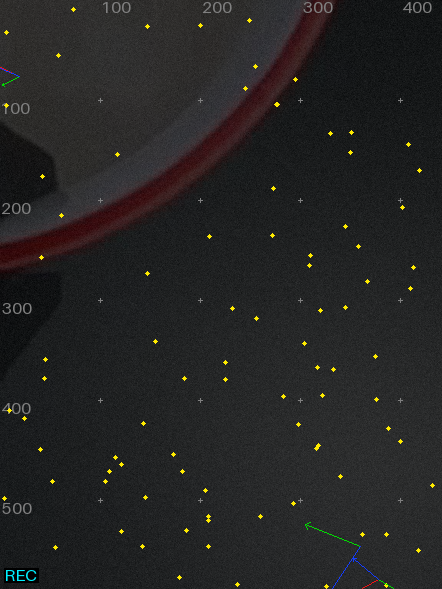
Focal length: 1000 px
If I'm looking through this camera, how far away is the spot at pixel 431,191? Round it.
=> 31 centimetres
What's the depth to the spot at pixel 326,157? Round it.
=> 30 centimetres
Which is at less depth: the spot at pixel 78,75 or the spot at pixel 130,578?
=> the spot at pixel 78,75
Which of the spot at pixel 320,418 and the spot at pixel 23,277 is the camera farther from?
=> the spot at pixel 320,418
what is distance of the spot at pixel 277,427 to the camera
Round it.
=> 30 centimetres
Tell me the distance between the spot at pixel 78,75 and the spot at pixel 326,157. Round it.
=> 17 centimetres
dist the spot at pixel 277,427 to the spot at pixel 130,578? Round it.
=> 6 centimetres
